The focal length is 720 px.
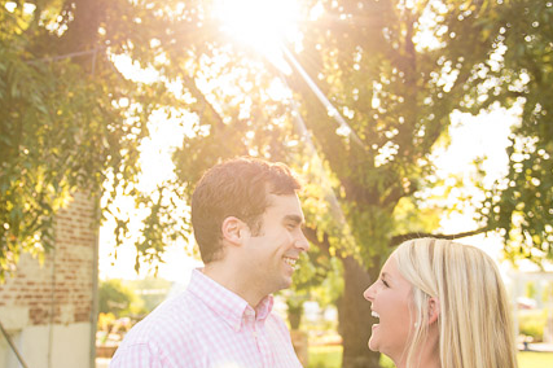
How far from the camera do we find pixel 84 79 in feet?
26.0

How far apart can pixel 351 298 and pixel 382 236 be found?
12.2 feet

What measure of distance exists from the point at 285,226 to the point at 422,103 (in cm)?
605

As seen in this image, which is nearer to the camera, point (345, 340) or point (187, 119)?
point (187, 119)

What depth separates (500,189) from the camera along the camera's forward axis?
7019mm

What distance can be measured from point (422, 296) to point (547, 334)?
102 feet

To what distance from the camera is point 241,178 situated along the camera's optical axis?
232 centimetres

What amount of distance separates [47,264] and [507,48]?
27.5 ft

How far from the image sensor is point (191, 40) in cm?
850

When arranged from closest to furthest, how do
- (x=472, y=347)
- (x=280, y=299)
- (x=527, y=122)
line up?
(x=472, y=347) < (x=527, y=122) < (x=280, y=299)

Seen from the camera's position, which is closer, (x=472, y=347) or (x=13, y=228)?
(x=472, y=347)

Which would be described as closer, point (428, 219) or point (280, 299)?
point (428, 219)

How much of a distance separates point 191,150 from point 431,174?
9.28 feet

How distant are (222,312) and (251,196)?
1.25ft

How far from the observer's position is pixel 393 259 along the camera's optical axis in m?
2.22

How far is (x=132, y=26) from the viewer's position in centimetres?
846

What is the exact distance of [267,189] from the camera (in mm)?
2333

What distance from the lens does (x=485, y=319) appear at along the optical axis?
80.4 inches

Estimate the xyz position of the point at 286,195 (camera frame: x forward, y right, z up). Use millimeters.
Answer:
(2386, 33, -37)

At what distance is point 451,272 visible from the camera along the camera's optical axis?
6.81 feet

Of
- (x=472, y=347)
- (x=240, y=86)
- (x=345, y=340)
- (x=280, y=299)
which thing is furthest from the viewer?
(x=280, y=299)

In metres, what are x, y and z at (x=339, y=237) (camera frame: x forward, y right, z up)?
(9.01, 0.78, -0.67)

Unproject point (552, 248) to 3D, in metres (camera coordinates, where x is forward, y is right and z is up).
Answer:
(6.88, 2.58, -0.60)
